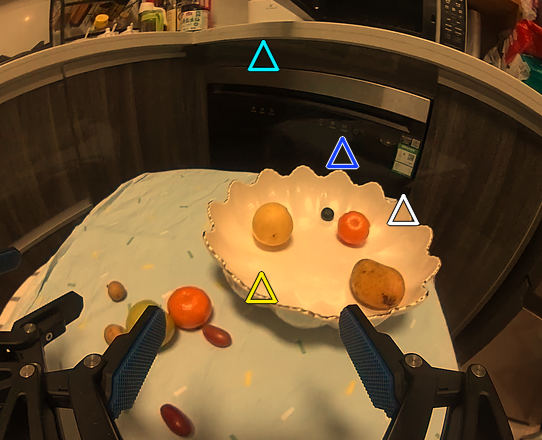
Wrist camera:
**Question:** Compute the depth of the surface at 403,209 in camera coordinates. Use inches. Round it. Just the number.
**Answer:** 13

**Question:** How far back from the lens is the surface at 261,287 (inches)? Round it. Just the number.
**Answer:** 11

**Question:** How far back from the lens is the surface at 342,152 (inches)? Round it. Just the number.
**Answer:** 22

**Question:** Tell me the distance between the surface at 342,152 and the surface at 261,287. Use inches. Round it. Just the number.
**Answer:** 16

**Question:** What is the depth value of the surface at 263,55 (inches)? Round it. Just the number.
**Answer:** 21

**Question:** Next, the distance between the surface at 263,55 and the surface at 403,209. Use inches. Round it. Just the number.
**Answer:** 19

